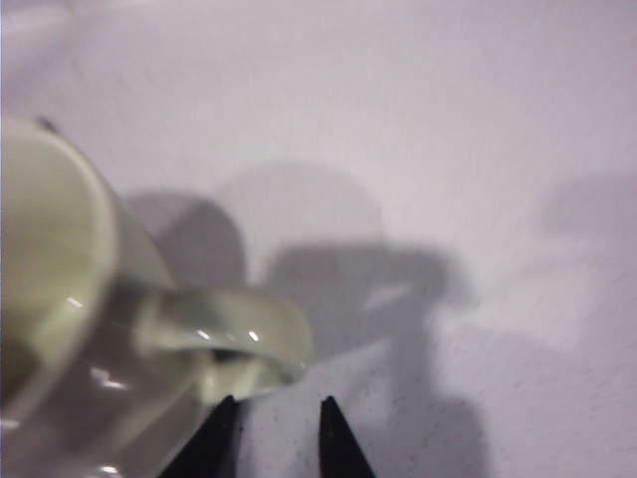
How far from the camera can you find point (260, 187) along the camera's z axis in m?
0.216

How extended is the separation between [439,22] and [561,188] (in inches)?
5.06

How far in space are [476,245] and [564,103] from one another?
9.6 centimetres

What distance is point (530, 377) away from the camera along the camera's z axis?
16.2 cm

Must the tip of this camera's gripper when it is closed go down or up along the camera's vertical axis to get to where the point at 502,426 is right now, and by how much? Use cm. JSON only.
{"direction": "down", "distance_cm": 2.7}

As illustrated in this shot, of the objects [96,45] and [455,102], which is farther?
[96,45]

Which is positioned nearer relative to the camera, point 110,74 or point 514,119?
point 514,119

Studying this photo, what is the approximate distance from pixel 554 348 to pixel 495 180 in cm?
7.7

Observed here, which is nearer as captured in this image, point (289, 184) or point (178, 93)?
point (289, 184)

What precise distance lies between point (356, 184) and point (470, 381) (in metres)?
0.098

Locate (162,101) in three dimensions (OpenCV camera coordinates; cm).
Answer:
(-9.0, -7.6, 25.3)

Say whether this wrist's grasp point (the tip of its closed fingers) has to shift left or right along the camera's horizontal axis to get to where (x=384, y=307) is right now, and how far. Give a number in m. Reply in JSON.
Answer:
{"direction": "right", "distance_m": 0.033}

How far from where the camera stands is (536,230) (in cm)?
19.1

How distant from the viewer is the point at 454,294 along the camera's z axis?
0.180 metres

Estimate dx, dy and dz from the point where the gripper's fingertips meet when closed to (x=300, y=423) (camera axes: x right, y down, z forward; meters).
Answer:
(0.000, 0.029, 0.066)

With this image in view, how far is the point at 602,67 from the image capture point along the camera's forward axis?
236 mm

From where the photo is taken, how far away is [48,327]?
176 mm

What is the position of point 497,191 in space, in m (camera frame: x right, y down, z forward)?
(0.077, -0.020, 0.203)

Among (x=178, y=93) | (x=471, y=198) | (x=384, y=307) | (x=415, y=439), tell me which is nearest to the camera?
(x=415, y=439)

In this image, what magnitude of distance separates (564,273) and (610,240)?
0.084 ft

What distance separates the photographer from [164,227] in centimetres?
20.9

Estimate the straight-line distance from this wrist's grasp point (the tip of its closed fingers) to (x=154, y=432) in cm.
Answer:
5.7

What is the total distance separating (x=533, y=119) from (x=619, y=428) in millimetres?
141

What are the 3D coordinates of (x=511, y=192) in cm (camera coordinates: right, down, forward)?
(8.3, -2.0, 20.2)

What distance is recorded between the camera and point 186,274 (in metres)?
0.196

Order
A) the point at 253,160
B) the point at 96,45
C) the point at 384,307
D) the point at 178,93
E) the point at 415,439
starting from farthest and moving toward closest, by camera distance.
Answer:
1. the point at 96,45
2. the point at 178,93
3. the point at 253,160
4. the point at 384,307
5. the point at 415,439

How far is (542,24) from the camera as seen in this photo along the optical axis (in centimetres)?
25.7
